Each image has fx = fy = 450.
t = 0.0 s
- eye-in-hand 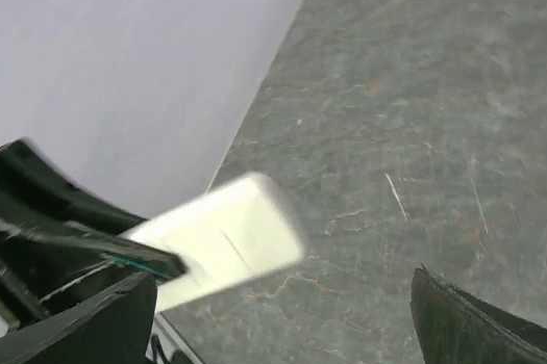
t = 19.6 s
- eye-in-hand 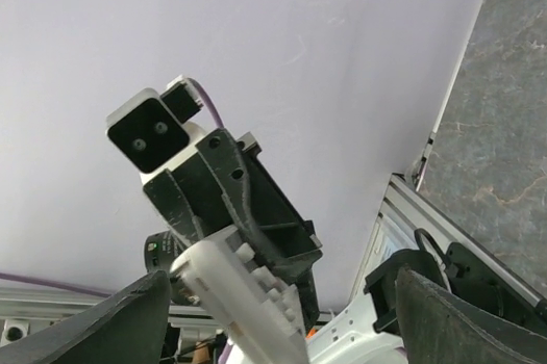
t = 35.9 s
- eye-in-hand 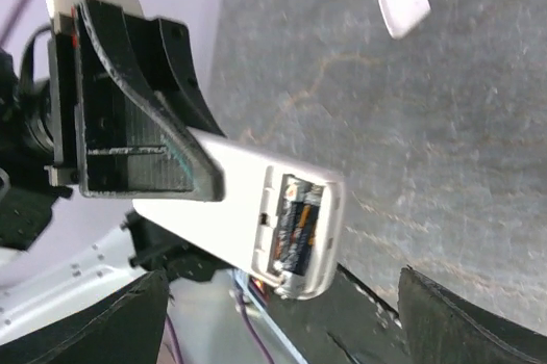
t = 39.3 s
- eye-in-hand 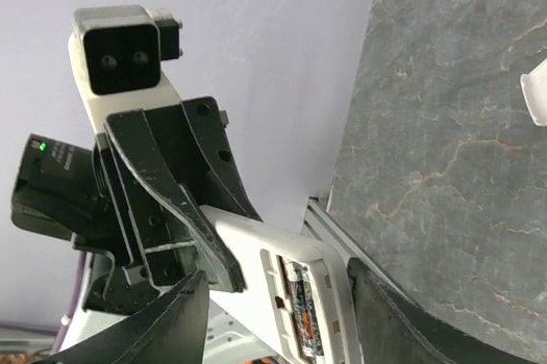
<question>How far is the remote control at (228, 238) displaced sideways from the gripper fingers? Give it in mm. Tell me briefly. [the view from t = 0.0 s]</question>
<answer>Close to 28 millimetres to the left.</answer>
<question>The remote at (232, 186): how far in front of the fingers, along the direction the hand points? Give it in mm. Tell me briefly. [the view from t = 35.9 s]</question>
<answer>About 59 millimetres, forward only.</answer>
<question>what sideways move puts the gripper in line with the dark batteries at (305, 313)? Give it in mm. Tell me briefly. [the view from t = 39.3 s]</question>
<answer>Approximately 9 millimetres to the right.</answer>
